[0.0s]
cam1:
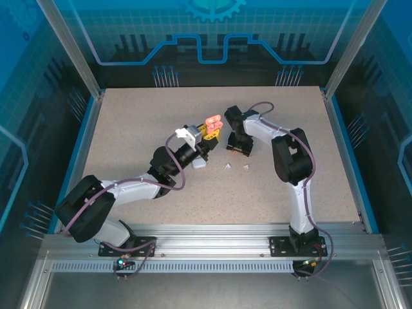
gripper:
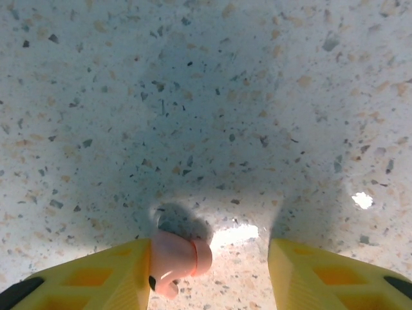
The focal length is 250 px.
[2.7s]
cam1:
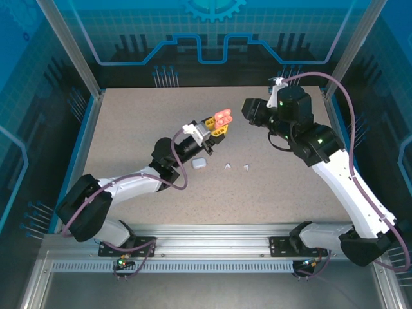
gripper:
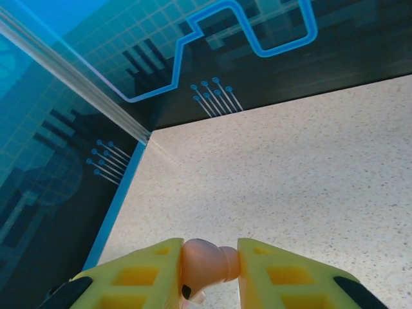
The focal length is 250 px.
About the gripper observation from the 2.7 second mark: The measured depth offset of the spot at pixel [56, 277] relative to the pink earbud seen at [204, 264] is 0.620 m.
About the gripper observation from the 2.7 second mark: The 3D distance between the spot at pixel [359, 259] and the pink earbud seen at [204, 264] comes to 0.412 m.
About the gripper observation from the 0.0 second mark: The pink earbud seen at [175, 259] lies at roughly 0.084 m from the camera.
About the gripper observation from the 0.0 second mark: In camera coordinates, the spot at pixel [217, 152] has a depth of 0.080 m.
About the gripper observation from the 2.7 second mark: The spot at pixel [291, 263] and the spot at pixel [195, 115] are 0.765 m apart.
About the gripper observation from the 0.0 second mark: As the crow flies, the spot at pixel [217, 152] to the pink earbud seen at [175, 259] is 0.038 m.
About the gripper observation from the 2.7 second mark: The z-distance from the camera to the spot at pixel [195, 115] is 0.816 m.
